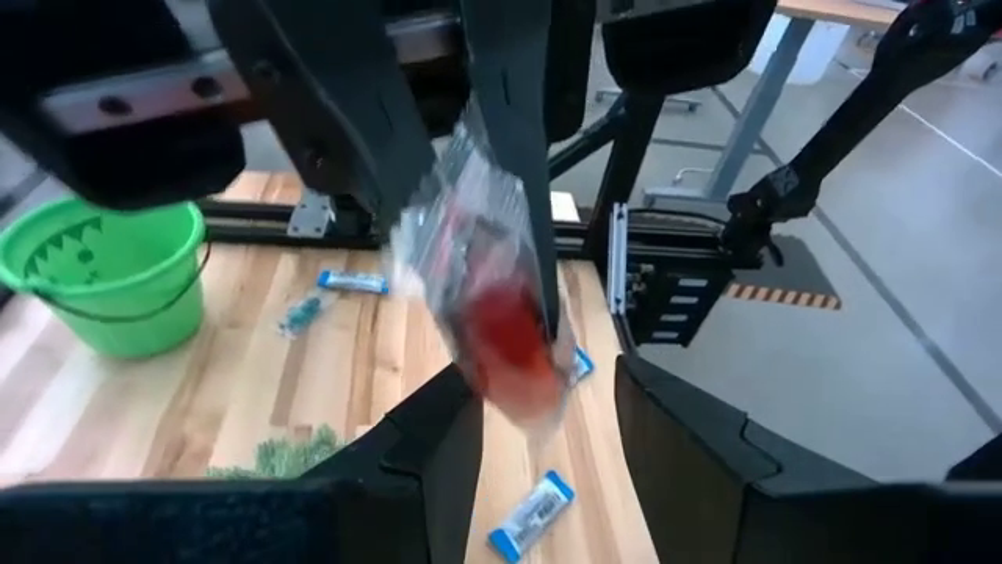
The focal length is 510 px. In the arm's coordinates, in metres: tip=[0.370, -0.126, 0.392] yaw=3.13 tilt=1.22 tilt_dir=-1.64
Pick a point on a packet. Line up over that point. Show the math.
Packet: at (500, 320)
Going straight down, the gripper lands: below the picture
Offset right in the picture: about -0.016 m
Offset up in the picture: about -0.014 m (as if seen from straight overhead; perspective puts the point's pixel above the landing spot)
Picture right, in the arm's axes = (cos(yaw), sin(yaw)) = (cos(3.13), sin(3.13)) = (-1.000, 0.012)
Picture up, in the arm's axes = (-sin(yaw), cos(yaw)) = (-0.012, -1.000)
Move = offset right * picture right + offset up * picture up = -0.016 * (-1.000, 0.012) + (-0.014) * (-0.012, -1.000) = (0.016, 0.014) m
Goal = tip + move = (0.370, -0.126) + (0.016, 0.014) = (0.386, -0.112) m
Length of the move = sqrt(0.016^2 + 0.014^2) = 0.021 m
Lined up to begin with (within 0.02 m)? 0.021 >= 0.02, so no
